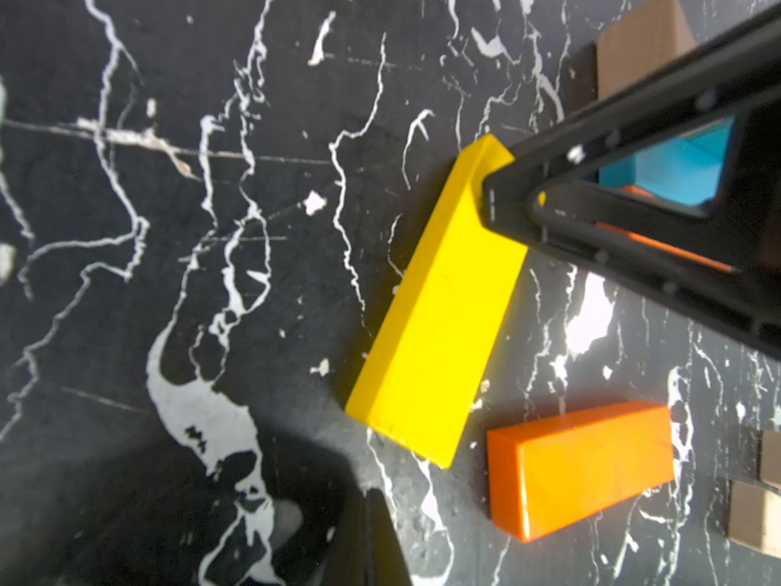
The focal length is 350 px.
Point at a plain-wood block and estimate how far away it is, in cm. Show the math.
Pixel: (769, 521)
Endpoints: (761, 552), (777, 495)
Size in the image = √((777 - 761)² + (552 - 495)²) = 59 px
Real size ≈ 2.9 cm
Depth = focal length × real size / size in the image = 350 × 2.9 / 59 = 17.2 cm
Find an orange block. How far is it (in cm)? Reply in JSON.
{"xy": [568, 464], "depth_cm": 11.7}
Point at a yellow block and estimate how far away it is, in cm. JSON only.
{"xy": [417, 383], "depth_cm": 9.4}
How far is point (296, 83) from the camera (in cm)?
9.9
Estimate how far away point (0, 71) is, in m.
0.072
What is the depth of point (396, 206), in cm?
11.1
